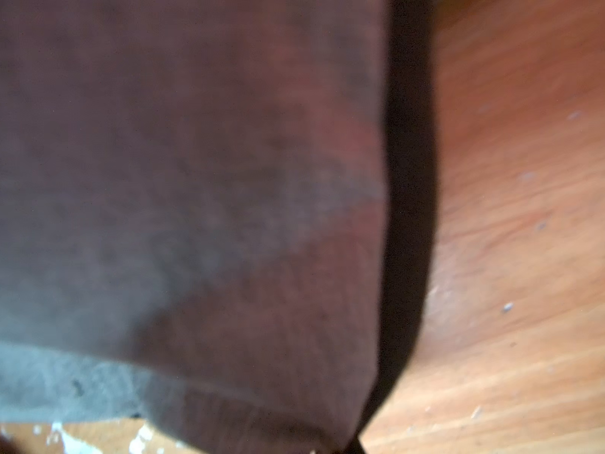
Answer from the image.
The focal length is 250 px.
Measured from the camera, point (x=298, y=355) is 96 mm away.
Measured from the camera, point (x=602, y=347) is 86 mm away.
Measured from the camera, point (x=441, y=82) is 77 mm away.
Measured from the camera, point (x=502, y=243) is 84 mm away.
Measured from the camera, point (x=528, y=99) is 74 mm away.
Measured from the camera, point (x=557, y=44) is 70 mm away.
